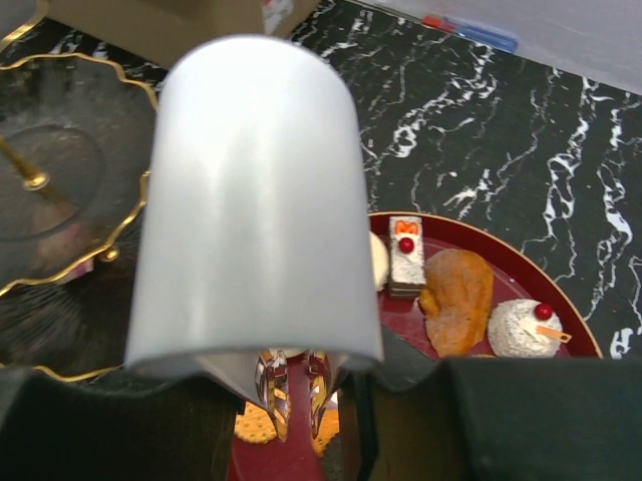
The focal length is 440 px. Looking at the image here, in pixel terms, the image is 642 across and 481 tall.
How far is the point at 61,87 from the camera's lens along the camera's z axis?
0.33 metres

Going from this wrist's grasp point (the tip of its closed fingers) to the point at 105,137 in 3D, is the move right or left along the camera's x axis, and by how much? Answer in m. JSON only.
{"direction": "left", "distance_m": 0.147}

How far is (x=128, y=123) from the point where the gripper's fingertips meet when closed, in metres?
0.23

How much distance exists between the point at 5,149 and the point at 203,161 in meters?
0.26

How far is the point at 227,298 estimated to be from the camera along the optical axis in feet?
0.27

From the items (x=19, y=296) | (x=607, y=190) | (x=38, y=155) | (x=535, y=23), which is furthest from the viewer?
(x=535, y=23)

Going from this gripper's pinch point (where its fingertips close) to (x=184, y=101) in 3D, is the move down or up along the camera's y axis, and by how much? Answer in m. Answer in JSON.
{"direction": "up", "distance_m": 0.052}

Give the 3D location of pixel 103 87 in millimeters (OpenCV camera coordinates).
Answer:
(-162, -114, 321)

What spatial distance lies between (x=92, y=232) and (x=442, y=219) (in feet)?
0.91

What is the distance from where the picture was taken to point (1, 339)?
0.35 meters

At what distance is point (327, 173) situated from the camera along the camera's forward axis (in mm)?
99

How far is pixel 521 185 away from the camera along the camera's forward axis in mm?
432

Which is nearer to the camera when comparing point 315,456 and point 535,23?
point 315,456

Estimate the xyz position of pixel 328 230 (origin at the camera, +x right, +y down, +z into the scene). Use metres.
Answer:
(0.002, -0.002, 0.094)

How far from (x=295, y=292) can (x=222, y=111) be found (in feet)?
0.14

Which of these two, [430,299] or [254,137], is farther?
[430,299]

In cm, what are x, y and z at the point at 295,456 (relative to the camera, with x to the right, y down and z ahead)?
(-1.9, 16.2, 32.3)

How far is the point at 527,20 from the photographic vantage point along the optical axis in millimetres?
502

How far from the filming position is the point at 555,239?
15.93 inches

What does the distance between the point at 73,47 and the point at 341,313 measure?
24.10 inches

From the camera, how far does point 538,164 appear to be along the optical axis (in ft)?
1.46

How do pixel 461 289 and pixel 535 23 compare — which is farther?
pixel 535 23

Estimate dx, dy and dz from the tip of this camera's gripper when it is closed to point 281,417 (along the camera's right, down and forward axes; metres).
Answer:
(-0.021, 0.116, 0.180)

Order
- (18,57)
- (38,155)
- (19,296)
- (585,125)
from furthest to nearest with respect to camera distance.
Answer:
1. (18,57)
2. (585,125)
3. (19,296)
4. (38,155)

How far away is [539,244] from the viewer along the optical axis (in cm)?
40.3

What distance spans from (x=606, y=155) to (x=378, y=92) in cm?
24.6

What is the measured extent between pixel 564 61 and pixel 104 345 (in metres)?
0.57
